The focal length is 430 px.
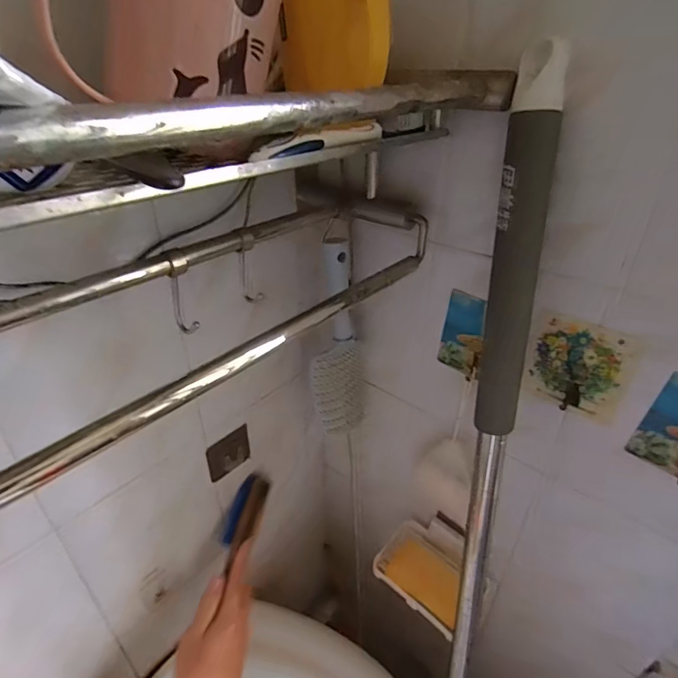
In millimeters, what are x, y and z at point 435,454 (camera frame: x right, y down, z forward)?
(108, 129, 483)

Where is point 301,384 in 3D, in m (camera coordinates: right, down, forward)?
(-0.049, 0.060, 0.572)

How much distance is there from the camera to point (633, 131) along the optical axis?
28.5cm

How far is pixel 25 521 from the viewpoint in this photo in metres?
0.36

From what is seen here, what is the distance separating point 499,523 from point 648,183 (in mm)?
378

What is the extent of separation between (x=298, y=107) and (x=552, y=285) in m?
0.26

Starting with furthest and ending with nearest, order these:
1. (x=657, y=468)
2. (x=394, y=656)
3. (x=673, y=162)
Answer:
(x=394, y=656)
(x=657, y=468)
(x=673, y=162)

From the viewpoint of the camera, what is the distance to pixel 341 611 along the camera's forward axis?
2.629ft

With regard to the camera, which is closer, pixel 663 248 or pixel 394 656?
pixel 663 248

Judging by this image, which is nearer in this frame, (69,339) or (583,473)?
(69,339)

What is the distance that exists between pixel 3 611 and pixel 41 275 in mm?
284

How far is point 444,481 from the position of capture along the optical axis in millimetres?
482

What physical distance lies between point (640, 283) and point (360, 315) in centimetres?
27.4

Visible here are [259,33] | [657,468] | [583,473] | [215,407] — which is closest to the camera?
[259,33]

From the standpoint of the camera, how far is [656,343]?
1.038ft

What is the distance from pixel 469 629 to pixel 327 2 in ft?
1.83

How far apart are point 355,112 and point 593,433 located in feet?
1.10

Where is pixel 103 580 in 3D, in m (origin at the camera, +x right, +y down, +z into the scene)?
(-0.232, 0.238, 0.425)

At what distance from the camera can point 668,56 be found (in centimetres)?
26.2

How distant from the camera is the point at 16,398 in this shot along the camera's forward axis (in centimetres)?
31.2

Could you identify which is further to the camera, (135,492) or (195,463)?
(195,463)

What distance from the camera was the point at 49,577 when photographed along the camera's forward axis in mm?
378

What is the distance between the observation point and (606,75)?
281 mm
